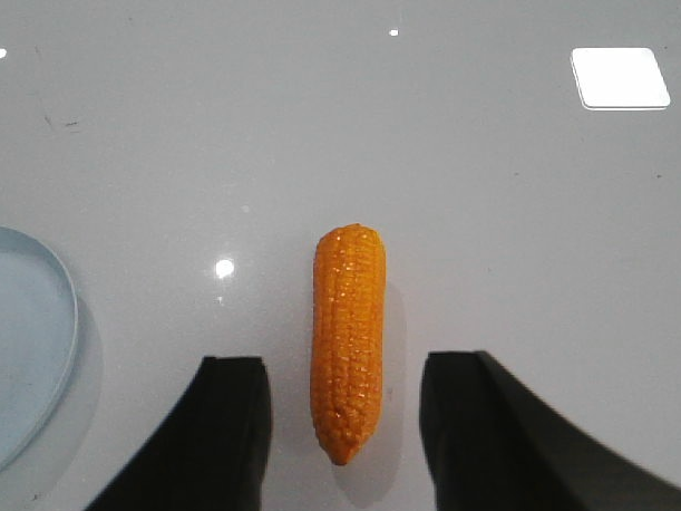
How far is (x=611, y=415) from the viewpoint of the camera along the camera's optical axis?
309mm

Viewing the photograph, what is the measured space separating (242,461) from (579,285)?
1.038 ft

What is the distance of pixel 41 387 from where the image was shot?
1.078 feet

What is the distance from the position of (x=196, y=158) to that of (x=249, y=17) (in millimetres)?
173

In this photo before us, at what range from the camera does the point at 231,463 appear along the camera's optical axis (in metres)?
0.082

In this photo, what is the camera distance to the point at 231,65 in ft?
1.556

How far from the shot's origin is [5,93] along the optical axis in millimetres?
465

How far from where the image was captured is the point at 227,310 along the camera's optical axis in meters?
0.351

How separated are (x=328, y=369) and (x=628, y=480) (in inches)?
8.76

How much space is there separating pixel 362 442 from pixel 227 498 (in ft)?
0.720

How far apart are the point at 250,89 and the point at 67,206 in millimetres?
171

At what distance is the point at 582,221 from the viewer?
0.377 metres

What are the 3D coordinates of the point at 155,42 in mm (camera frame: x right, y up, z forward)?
(-167, 192, 493)

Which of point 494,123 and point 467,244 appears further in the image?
point 494,123

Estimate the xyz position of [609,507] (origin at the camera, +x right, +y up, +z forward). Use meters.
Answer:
(0.033, -0.031, 0.069)

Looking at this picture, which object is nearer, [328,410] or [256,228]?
[328,410]

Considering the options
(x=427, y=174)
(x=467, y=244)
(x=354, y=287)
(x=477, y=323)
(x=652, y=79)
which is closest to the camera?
(x=354, y=287)

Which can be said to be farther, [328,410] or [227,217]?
[227,217]

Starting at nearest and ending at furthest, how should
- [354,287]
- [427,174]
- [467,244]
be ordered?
[354,287], [467,244], [427,174]

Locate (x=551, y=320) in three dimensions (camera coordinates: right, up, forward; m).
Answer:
(0.129, -0.040, 0.340)

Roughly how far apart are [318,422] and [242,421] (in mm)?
204

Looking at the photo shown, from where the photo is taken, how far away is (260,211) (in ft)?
1.285

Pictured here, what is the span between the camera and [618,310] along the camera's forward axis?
1.121ft
